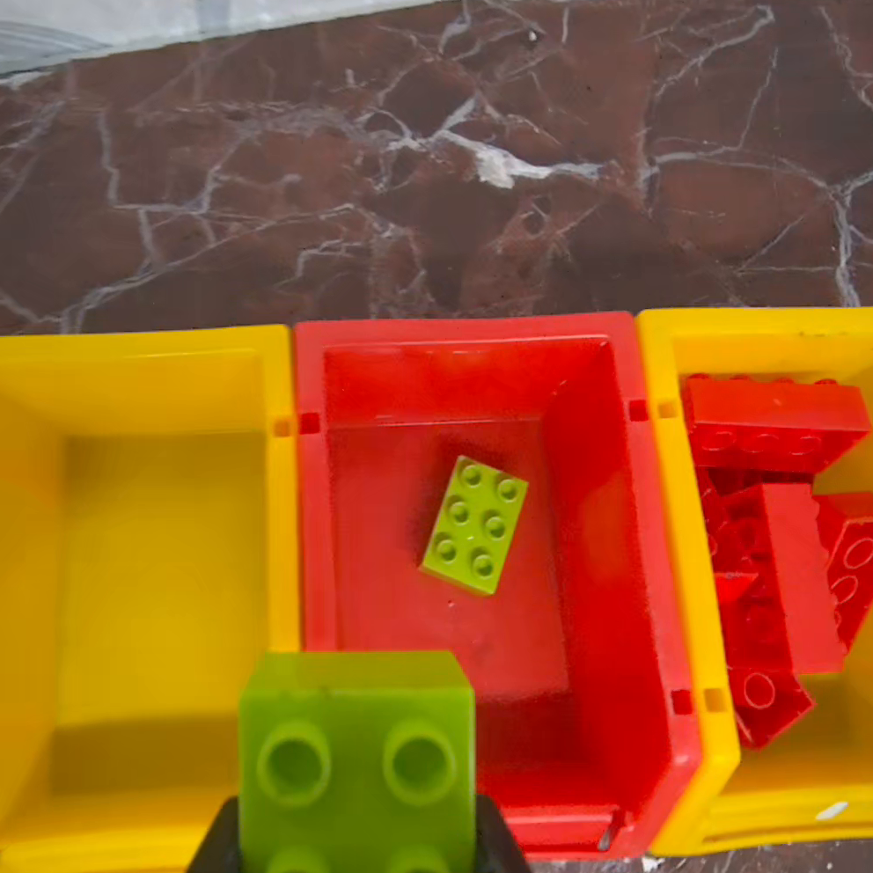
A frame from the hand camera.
If a grayscale depth render shows close things white and distant things black, which would be blacker, the green brick at <355, 724> or the green lego at <478, 518>?
Answer: the green lego
If I'm setting the yellow container at <102, 584> down, will it need more room than the green lego at <478, 518>?
Answer: yes
If you rescaled a life-size picture of the yellow container at <102, 584> to the real size of the green lego at <478, 518>, would it get bigger?
Answer: no
From the camera's own point of view, is the yellow container at <102, 584> toward its left or right?
Answer: left
To bring the camera into contact with one of the green lego at <478, 518> or the green brick at <355, 724>, which needs more travel?
Answer: the green lego
